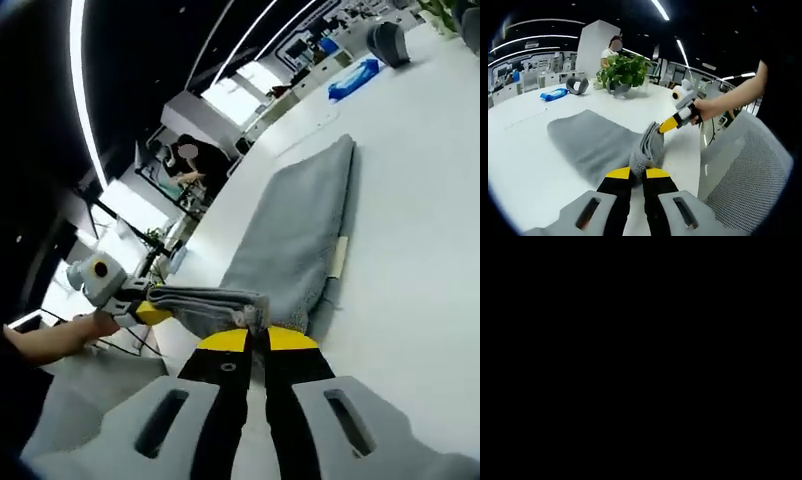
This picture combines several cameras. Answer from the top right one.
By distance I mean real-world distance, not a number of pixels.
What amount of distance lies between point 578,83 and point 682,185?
3.703 ft

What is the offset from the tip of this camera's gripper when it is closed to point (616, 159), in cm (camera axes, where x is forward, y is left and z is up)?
(8.0, 4.9, -3.4)

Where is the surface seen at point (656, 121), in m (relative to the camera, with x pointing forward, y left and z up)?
(0.421, -0.063, -0.008)

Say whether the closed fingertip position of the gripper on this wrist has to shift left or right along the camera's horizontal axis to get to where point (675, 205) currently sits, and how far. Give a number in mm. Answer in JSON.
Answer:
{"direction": "right", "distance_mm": 23}

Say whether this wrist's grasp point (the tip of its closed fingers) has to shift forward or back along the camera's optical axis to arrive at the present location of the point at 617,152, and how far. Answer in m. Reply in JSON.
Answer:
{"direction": "forward", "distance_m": 0.101}

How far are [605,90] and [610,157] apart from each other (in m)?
0.65

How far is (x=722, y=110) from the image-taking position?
0.845 feet

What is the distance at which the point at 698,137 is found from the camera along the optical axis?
374 mm

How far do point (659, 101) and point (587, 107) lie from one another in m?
0.49

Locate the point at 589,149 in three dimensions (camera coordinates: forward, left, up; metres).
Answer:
(0.210, 0.117, -0.069)

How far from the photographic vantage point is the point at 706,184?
181 mm

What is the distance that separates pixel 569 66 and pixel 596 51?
103.7 cm

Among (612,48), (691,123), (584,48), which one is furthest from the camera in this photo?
(584,48)

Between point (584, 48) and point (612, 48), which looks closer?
point (612, 48)

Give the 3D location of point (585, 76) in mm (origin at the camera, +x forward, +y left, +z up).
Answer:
(2730, 1752, 1373)

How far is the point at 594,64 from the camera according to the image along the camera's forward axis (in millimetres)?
2680

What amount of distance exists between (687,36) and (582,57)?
369.5 cm

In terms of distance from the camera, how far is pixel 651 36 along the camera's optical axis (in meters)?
3.16

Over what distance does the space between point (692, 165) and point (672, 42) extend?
4595 mm

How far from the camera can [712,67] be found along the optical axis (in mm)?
3912

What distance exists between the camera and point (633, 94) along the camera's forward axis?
75.9 centimetres

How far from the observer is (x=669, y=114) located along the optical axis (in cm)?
53.6

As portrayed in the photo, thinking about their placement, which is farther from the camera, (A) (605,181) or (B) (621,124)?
(B) (621,124)

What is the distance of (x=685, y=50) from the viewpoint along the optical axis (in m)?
3.64

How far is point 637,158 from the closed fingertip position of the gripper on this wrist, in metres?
0.01

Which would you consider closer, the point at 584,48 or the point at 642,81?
the point at 642,81

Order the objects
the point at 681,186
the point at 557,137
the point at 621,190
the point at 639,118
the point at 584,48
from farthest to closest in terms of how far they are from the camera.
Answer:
the point at 584,48 > the point at 639,118 > the point at 557,137 > the point at 681,186 > the point at 621,190
